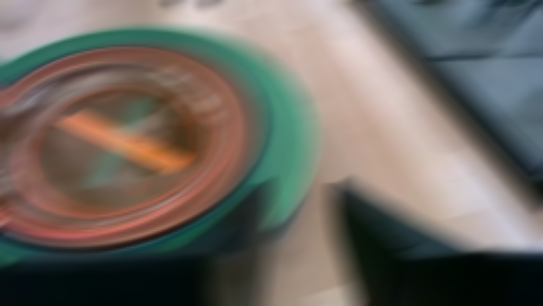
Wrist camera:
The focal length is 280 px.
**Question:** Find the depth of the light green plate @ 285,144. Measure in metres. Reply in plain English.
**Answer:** Estimated at 0.230m.

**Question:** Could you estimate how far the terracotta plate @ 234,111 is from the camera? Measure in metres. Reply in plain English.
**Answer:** 0.232m, roughly.

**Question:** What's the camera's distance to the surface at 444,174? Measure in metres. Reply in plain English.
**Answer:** It's 0.268m away.

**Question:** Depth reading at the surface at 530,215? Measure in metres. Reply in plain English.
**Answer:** About 0.251m.

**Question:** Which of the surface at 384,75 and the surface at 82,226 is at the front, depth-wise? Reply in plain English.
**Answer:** The surface at 82,226 is nearer.

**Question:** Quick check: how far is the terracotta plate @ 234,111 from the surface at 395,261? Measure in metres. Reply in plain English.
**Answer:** Somewhere around 0.190m.

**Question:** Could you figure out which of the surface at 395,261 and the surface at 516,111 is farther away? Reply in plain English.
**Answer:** The more distant is the surface at 516,111.

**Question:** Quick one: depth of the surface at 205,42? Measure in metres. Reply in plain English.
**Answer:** The camera is 0.284m from the surface at 205,42.

